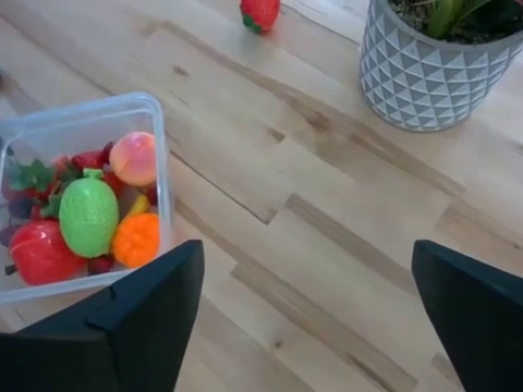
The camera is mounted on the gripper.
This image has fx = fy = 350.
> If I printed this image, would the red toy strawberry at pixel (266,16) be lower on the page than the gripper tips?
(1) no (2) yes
(1)
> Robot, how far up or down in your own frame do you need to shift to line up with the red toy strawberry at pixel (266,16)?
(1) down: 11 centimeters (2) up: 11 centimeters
(2)
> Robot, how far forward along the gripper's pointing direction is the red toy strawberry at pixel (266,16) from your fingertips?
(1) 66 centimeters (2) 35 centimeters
(2)
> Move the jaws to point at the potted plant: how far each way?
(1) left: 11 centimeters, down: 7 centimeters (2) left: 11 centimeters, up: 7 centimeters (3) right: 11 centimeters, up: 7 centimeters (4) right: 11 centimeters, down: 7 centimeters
(3)
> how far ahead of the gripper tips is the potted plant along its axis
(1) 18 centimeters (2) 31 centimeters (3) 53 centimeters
(1)
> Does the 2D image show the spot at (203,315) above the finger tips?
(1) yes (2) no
(2)
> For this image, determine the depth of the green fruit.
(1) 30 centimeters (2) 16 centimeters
(1)
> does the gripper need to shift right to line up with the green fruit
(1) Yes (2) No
(2)
